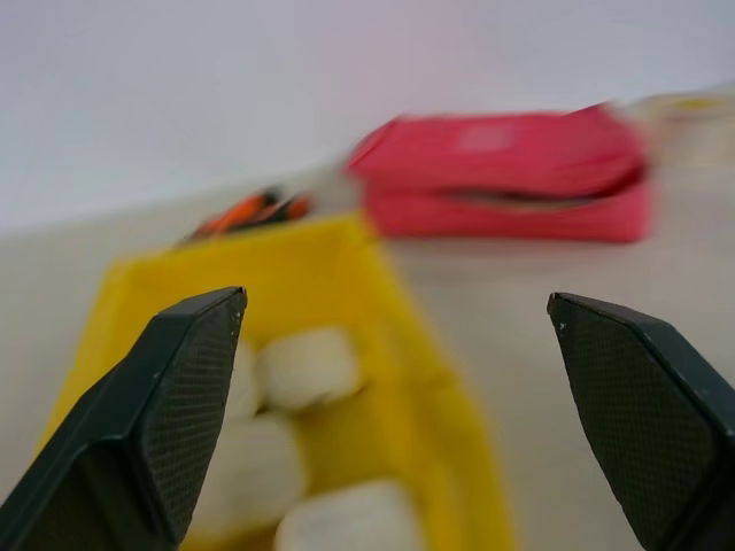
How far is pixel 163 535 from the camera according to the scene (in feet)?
0.213

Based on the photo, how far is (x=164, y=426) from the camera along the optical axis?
0.201 feet

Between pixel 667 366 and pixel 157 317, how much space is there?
79 mm

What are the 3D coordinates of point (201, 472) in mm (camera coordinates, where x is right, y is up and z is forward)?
(-28, -33, 75)

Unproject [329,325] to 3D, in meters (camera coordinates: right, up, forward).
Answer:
(-0.022, -0.028, 0.266)

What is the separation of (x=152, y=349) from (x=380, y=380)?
17.9 cm

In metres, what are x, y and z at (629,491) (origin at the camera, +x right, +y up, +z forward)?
(0.043, -0.035, 0.073)

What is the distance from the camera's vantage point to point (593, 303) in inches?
3.49

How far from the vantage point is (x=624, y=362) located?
73mm

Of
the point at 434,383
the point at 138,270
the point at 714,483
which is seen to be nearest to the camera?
the point at 714,483

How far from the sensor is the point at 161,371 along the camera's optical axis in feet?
0.203

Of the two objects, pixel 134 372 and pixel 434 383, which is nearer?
pixel 134 372

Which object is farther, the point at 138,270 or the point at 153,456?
the point at 138,270

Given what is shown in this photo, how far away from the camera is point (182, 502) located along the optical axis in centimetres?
6.8

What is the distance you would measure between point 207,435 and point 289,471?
0.132 m

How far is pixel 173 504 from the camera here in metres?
0.065

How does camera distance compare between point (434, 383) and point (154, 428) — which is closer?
point (154, 428)

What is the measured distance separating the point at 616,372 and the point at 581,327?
0.014m

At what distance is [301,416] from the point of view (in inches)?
9.21

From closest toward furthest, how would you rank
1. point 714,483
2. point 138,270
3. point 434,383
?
point 714,483 → point 434,383 → point 138,270

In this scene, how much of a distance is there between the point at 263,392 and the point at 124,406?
0.584 feet

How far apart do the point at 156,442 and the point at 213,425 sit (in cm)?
2.2

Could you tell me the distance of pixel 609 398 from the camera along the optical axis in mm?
79
